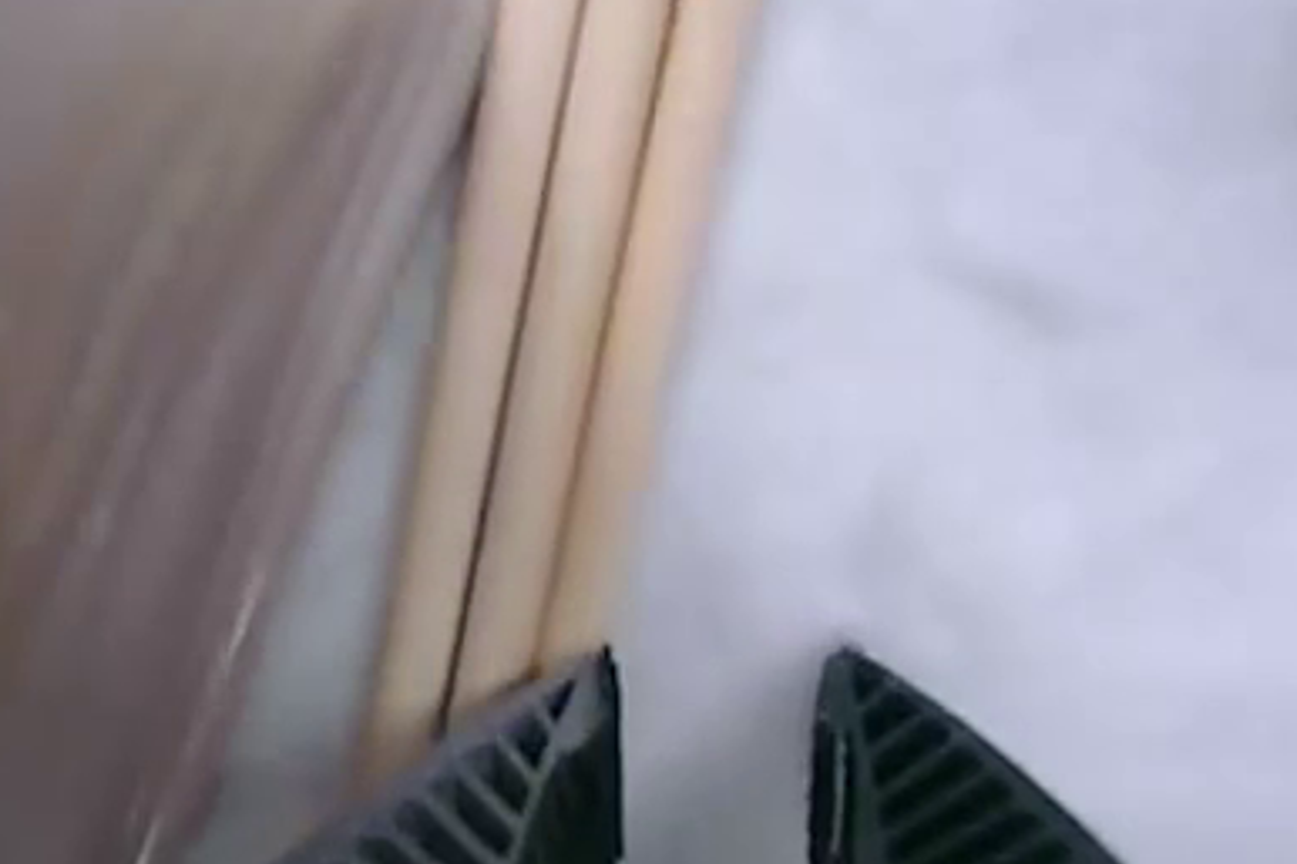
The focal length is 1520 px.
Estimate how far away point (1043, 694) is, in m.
0.123
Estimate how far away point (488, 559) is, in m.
0.125
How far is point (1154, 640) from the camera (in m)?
0.121
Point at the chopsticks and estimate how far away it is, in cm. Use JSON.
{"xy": [626, 136], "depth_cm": 11.2}
